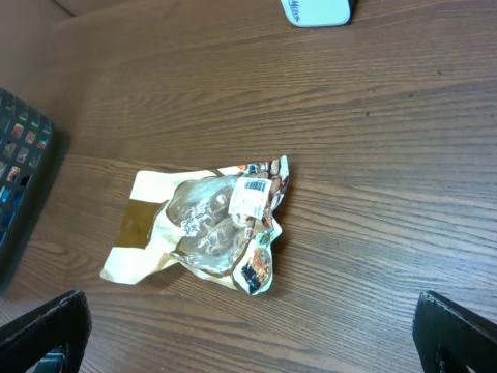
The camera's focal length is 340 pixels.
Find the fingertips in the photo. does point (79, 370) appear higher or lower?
Point (79, 370) is lower in the photo.
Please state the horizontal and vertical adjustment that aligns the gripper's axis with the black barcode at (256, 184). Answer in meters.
Aligning the claw with the black barcode at (256, 184) in the gripper's frame takes 0.01 m to the right and 0.08 m down.
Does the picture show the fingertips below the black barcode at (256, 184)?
Yes.
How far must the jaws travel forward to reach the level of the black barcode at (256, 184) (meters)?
Along the tool axis, the black barcode at (256, 184) sits beyond the tool tip by 0.27 m.
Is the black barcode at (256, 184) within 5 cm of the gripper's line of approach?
no
